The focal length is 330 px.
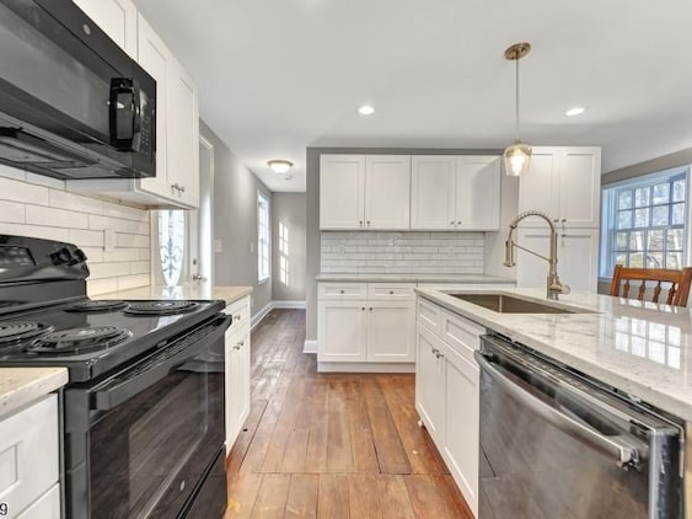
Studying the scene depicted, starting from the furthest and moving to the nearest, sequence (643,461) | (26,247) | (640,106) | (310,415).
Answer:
(640,106) > (310,415) > (26,247) > (643,461)

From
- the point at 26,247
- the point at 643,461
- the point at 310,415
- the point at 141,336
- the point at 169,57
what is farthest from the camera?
the point at 310,415

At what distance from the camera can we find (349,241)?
3.77 metres

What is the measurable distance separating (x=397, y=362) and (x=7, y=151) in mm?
2963

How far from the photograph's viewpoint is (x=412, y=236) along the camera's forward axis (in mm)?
3779

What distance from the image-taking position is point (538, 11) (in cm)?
166

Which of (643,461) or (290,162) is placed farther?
(290,162)

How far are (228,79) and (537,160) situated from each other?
9.29 ft

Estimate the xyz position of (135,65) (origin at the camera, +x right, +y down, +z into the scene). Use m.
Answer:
(-0.79, -0.73, 1.22)

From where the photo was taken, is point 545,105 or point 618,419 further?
point 545,105

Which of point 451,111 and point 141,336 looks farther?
point 451,111

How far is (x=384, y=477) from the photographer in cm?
169

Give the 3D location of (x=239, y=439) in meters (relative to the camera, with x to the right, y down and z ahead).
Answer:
(-0.65, 1.09, 1.99)

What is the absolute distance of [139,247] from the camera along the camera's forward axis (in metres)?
1.84

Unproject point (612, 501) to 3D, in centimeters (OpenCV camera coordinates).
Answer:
(51, 47, 66)

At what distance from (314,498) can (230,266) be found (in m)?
2.85

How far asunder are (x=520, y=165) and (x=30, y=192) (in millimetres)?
2514

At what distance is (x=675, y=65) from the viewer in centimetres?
217

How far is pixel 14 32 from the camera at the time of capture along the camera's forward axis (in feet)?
2.48

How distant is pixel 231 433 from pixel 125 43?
5.96 ft

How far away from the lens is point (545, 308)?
1667mm

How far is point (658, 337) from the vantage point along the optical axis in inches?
35.9

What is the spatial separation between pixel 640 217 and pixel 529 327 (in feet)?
16.4
